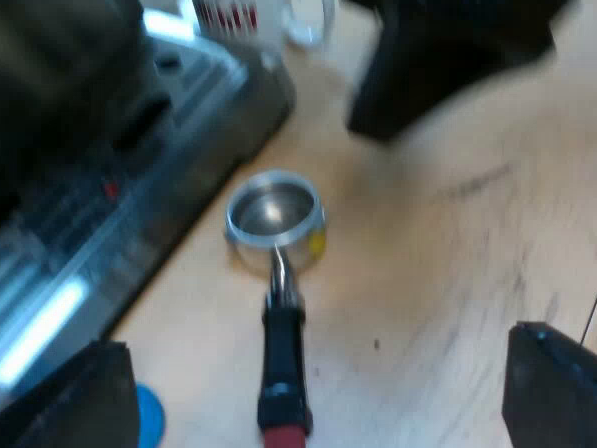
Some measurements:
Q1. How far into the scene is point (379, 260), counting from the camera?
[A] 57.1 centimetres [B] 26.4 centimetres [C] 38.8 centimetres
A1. C

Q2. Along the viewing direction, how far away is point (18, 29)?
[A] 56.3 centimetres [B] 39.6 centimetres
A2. B

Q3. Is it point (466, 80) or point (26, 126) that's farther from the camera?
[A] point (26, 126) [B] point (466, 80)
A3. A

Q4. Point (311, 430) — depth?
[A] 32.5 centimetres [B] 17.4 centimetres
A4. A

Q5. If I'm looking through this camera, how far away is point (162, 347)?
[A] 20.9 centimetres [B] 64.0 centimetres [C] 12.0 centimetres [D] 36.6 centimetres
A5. D

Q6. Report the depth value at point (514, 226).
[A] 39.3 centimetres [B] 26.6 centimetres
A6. A

